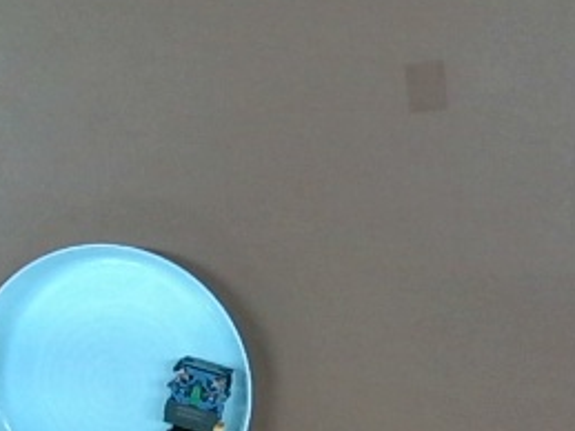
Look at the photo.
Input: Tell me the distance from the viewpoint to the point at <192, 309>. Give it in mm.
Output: 549 millimeters.
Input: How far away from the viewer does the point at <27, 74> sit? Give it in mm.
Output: 566 millimeters.
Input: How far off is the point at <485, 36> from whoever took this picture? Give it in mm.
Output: 527 millimeters.
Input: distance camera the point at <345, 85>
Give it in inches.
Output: 21.2 inches.
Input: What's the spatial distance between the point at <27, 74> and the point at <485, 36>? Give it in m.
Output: 0.283 meters.
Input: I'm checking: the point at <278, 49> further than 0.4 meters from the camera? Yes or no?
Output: Yes.
